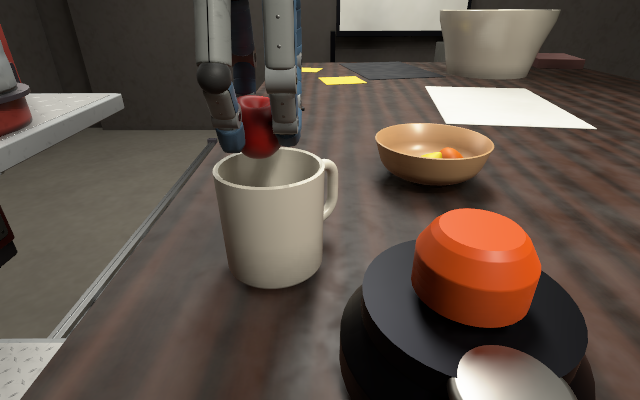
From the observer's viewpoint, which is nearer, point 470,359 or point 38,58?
point 470,359

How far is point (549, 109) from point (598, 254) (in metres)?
0.61

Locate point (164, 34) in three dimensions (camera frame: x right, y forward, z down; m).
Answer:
(-1.228, 2.945, -1.307)

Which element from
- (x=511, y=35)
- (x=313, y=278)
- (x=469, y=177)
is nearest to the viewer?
(x=313, y=278)

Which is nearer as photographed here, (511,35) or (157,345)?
(157,345)

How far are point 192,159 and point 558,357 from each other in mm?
2705

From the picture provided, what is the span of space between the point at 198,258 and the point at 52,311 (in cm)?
133.3

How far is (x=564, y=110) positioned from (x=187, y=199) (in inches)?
32.65

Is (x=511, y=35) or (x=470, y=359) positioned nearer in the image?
(x=470, y=359)

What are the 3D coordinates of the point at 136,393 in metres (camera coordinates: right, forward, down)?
(-0.112, 0.228, 0.118)

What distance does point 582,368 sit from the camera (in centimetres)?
20.2

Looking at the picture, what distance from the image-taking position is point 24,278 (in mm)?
1492

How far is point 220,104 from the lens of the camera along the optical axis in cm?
22.0

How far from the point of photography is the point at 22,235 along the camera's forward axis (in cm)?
177.5

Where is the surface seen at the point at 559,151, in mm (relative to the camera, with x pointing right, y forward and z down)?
(390, 608, -79)

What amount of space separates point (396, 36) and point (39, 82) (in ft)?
9.30

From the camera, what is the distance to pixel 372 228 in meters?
0.40

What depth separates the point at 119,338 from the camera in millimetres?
266

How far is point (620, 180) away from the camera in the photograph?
50.6 centimetres

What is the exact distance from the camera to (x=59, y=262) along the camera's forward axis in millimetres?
1586

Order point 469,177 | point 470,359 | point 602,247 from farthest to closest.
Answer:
point 469,177, point 602,247, point 470,359

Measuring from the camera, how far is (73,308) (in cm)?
128.6

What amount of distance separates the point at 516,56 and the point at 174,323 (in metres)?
1.27
